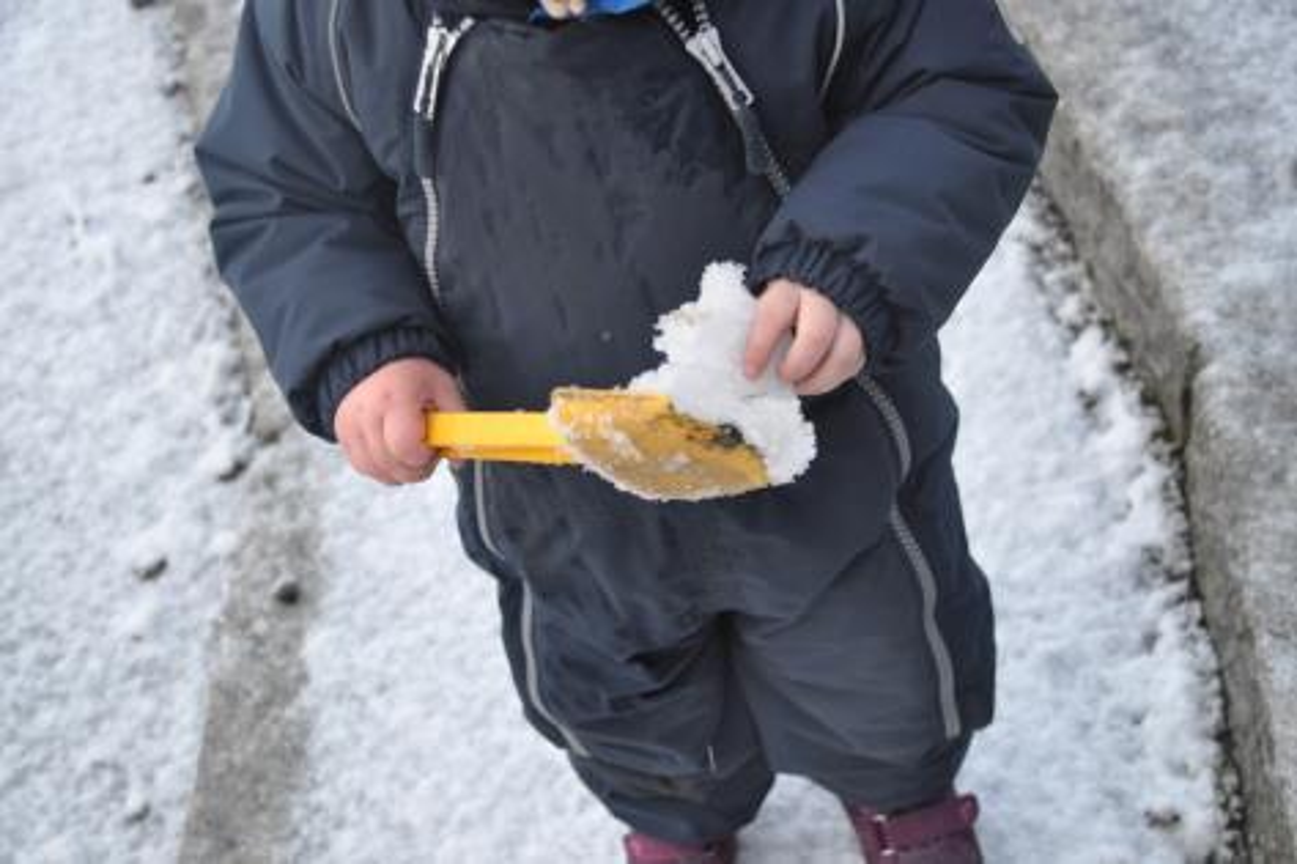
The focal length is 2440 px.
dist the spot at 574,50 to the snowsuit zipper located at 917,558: 0.4 meters.
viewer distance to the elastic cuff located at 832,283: 1.2 meters.
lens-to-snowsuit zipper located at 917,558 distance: 1.4 meters.
